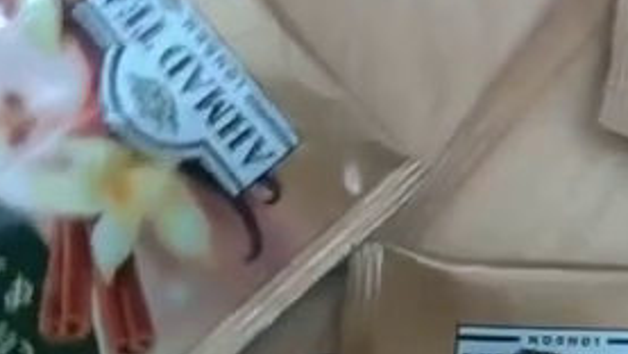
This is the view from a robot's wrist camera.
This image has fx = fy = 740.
**Question:** Tell me how far into the scene point (445, 277) sits, measured from the camera. [millimetres]
**Answer:** Around 79 mm

**Question:** Tell me how far into the scene point (397, 287) sits, measured from the camera. [millimetres]
**Answer:** Around 78 mm

**Question:** Tell me how far into the scene point (357, 257) sits, measured from the camera. [millimetres]
**Answer:** Around 77 mm

**Question:** Tell me how far into the scene point (459, 230) sits, measured from the camera. [millimetres]
**Answer:** Around 79 mm

